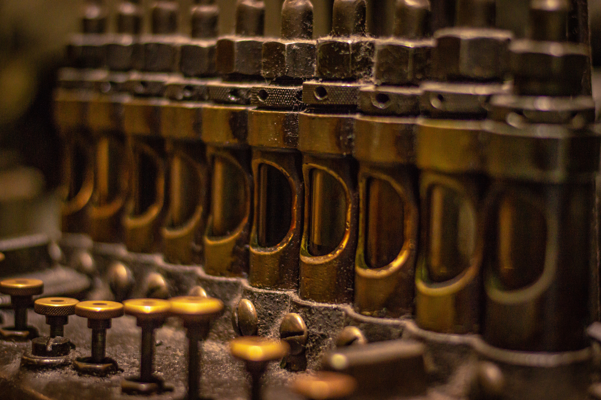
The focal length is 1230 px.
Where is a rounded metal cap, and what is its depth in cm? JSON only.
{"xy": [258, 349], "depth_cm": 39.1}
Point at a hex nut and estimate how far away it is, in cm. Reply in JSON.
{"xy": [471, 54], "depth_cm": 40.3}
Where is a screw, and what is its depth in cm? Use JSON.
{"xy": [196, 331], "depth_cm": 41.8}
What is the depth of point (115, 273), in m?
0.54
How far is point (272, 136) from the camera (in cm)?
46.4
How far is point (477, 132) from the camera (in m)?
0.40
